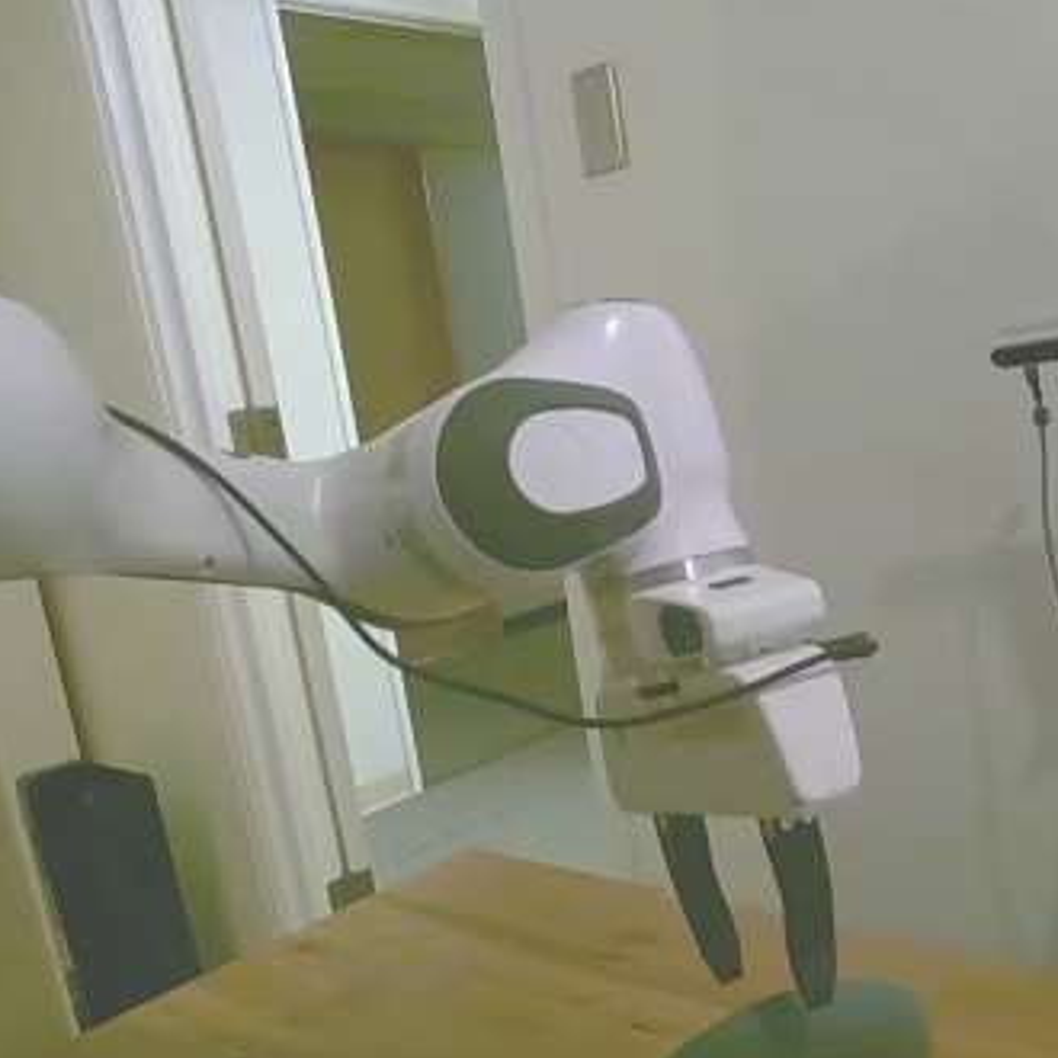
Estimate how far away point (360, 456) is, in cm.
60.9
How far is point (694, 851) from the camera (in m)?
0.68
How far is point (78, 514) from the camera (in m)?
0.45
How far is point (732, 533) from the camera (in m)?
0.61
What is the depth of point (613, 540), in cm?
56.5
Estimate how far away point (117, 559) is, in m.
0.52
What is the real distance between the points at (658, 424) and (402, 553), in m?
0.13
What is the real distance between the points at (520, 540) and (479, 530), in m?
0.02
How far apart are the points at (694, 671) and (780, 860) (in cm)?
9.8
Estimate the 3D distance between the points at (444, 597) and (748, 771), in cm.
16.4
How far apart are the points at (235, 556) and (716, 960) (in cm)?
32.3
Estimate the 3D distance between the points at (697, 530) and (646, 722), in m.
0.12
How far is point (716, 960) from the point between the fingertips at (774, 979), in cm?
4.2
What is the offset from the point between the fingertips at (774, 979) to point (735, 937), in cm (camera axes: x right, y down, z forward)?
-1.8, -1.5, 3.7
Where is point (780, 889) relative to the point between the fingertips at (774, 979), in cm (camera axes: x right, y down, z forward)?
-0.2, -5.4, -5.2
